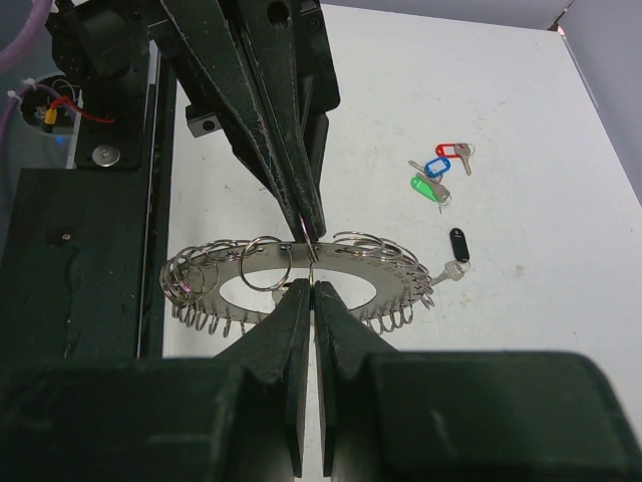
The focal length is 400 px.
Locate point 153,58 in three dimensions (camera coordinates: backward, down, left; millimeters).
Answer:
(-527, -243, 222)

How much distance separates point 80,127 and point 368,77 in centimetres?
40.4

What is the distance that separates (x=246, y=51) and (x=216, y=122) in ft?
0.202

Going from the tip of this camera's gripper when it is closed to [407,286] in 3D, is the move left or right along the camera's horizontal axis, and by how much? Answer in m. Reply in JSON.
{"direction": "right", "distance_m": 0.047}

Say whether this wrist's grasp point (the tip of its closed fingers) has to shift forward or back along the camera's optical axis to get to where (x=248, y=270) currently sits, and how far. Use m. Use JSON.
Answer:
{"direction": "forward", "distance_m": 0.027}

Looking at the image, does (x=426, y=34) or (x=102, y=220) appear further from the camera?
(x=426, y=34)

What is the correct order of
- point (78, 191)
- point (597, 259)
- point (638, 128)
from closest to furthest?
point (78, 191), point (597, 259), point (638, 128)

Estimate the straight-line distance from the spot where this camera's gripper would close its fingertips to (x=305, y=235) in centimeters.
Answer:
2.1

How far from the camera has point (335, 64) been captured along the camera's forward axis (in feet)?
1.983

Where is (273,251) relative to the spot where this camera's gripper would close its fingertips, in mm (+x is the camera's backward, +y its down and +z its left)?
(-15, -14, 16)

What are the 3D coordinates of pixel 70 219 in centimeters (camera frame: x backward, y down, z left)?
(-42.3, -2.2, 26.9)

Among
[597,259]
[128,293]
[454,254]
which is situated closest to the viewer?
[128,293]

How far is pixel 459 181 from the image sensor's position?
0.560 metres

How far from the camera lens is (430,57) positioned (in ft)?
2.150

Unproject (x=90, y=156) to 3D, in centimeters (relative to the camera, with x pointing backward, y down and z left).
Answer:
(-45.2, -9.6, 26.4)

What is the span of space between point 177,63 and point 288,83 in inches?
2.55

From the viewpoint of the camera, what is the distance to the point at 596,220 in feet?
1.913

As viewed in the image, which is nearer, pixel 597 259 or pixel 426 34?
pixel 597 259

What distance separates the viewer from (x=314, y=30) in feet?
0.573

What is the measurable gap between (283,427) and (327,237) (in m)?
0.424

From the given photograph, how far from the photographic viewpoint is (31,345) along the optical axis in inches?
14.49

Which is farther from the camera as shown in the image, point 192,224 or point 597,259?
point 597,259

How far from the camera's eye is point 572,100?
68.6cm

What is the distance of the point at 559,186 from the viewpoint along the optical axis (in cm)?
59.6

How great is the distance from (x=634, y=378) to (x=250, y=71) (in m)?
0.591

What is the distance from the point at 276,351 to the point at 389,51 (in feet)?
2.170

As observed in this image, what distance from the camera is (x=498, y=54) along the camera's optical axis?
69.5 centimetres
